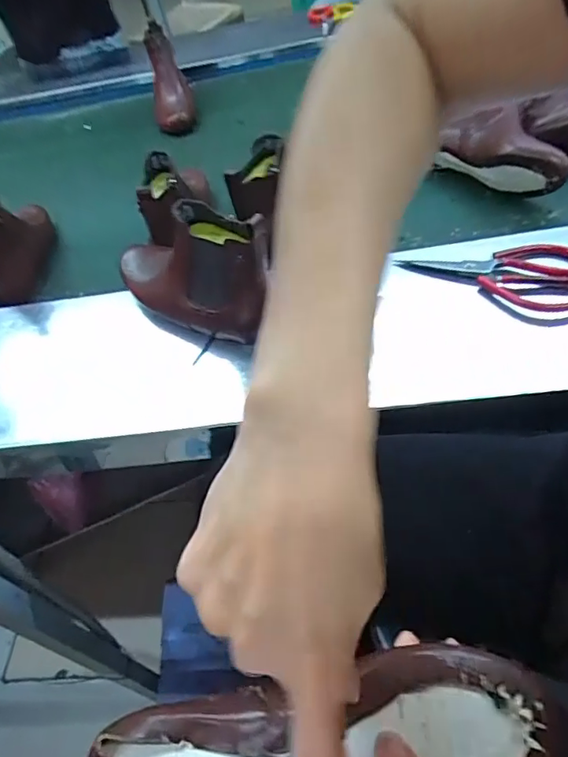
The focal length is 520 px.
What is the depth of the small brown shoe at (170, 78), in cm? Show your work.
Edge pixels: (154, 20), (174, 136)
Physical size across the view: about 23.4 cm
Size in the image = sqrt((174 - 154)^2 + (136 - 20)^2) = 118 px
Depth = focal length * physical size / size in the image = 520 * 23.4 / 118 = 103.1 cm
